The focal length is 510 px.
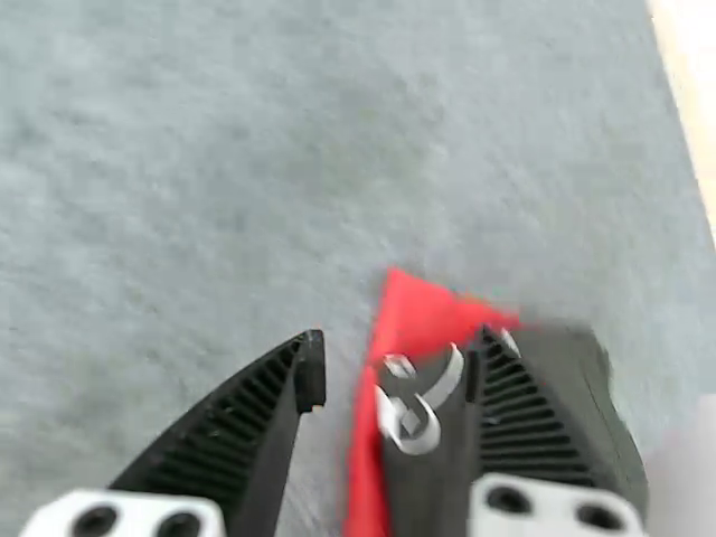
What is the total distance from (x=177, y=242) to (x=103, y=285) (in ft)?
0.131

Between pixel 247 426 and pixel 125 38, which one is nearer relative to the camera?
pixel 247 426

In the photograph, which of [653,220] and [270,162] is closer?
[270,162]

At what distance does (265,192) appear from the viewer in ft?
0.918

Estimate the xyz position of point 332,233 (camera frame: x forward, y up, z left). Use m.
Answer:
(0.291, 0.017, 0.007)

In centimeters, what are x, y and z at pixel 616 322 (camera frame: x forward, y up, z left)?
(36.1, -4.3, -19.2)

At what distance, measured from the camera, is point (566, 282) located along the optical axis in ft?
1.146

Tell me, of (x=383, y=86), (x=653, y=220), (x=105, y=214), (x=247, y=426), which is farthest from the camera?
(x=653, y=220)

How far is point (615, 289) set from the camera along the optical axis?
36.5 centimetres

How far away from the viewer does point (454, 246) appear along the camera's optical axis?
0.319 m

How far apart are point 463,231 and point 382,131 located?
8.1 cm

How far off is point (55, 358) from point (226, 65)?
17.3cm

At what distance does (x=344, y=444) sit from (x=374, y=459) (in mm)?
18

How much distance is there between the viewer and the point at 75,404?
0.234 metres

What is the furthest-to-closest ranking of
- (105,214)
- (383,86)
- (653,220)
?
(653,220)
(383,86)
(105,214)

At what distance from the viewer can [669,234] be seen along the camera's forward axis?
0.392 m

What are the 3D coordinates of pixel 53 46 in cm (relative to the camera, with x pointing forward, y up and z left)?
(25.0, 10.6, 14.3)

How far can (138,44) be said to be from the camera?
0.266 metres

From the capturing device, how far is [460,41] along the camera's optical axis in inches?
13.64

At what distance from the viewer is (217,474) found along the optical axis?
8.3 centimetres

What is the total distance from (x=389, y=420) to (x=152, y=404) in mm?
120

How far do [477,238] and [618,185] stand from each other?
0.135 m

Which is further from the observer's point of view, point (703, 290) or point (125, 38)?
point (703, 290)
